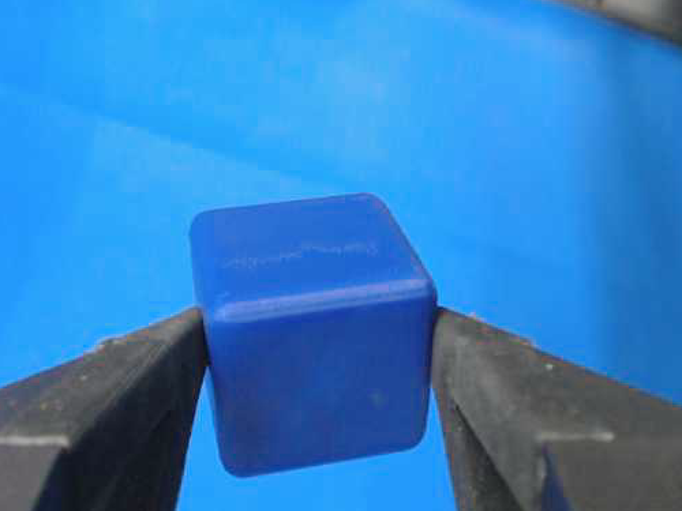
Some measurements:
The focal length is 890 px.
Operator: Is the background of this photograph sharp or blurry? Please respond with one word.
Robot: Blurry
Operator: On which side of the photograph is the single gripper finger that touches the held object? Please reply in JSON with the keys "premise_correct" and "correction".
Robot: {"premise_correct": false, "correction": "There are two gripper fingers, one on each side of the held object."}
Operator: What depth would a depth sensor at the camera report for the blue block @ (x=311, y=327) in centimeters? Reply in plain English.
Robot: The blue block @ (x=311, y=327) has a depth from the camera of 13.7cm.
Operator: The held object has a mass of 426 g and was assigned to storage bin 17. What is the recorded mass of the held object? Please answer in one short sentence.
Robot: The recorded mass of the held object is 426 g.
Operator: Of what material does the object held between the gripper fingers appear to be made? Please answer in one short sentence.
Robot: The held object appears to be made of smooth plastic or a similarly finished material.
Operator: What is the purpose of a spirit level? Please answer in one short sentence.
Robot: A spirit level is used to check whether a surface is perfectly horizontal or vertical.
